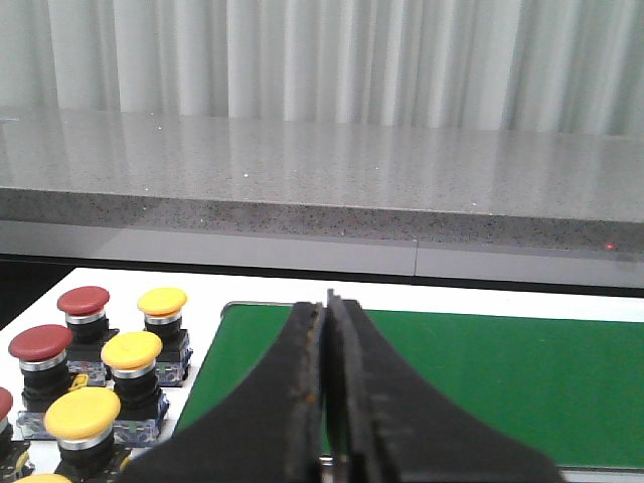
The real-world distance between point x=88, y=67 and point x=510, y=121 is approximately 0.886 m.
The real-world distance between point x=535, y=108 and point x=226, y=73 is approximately 0.632 m.
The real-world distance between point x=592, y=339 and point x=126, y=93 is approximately 0.992 m.
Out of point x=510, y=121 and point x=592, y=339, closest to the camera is point x=592, y=339.
